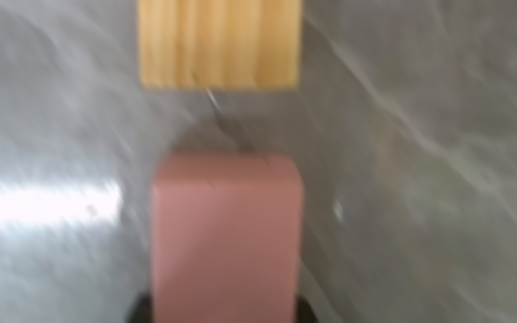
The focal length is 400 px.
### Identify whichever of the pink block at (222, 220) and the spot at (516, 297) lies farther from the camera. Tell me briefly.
The farther one is the spot at (516, 297).

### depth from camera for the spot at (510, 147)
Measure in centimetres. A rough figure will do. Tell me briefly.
I'd say 10 cm.

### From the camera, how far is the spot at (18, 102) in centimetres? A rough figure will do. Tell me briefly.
Its depth is about 8 cm.

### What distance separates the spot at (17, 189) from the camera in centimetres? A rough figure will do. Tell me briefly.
The spot at (17, 189) sits about 9 cm away.

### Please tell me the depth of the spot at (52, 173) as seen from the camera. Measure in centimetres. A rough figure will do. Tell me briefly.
Maybe 9 cm.

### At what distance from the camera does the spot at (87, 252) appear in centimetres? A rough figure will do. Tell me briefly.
About 10 cm.

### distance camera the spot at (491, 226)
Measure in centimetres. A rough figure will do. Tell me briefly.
Around 10 cm.

